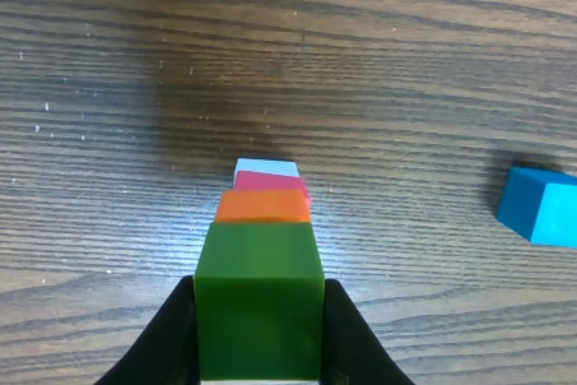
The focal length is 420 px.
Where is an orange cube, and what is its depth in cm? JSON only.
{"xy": [261, 205], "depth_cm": 12.0}
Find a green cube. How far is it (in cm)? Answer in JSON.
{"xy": [260, 274], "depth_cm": 8.3}
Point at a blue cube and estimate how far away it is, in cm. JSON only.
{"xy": [553, 207], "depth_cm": 16.3}
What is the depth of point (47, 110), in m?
0.18
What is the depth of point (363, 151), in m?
0.18
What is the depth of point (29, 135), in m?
0.18
